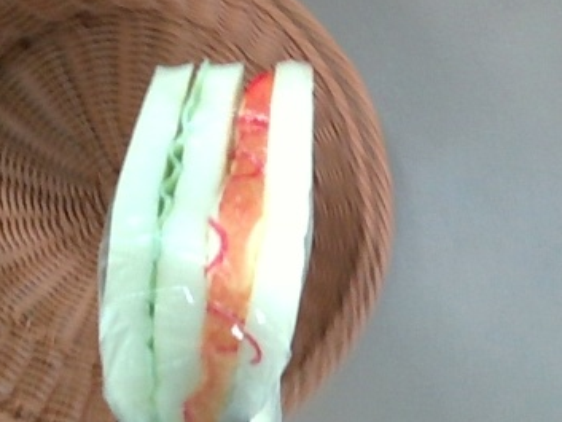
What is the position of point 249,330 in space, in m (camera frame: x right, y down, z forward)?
(-0.007, 0.025, 0.128)

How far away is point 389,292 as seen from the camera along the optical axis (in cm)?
40.4

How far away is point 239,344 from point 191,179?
0.124 feet

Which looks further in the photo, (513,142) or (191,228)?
(513,142)

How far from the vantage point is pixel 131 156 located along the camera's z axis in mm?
142

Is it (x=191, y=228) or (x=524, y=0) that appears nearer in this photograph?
(x=191, y=228)

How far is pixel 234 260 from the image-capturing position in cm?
13.1

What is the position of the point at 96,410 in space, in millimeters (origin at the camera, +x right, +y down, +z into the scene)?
(-112, 121, 374)

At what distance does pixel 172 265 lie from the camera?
12.9 cm

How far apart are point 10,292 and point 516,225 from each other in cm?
32.2

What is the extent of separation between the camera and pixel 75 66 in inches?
13.79

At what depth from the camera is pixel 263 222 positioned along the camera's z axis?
0.443 feet

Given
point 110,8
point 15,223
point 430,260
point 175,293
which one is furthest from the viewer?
point 430,260

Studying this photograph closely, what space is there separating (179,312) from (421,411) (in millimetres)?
340

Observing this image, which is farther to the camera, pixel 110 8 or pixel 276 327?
pixel 110 8

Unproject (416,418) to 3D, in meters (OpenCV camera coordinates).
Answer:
(0.093, 0.142, 0.425)

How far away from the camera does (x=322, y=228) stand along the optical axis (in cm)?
37.1

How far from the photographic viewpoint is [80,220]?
0.371m

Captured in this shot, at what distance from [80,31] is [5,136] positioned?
76mm

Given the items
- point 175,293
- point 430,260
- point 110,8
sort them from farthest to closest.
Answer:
point 430,260 → point 110,8 → point 175,293

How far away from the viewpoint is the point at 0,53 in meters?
0.347

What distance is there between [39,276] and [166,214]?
277mm

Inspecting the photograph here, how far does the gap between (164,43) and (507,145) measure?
217 millimetres
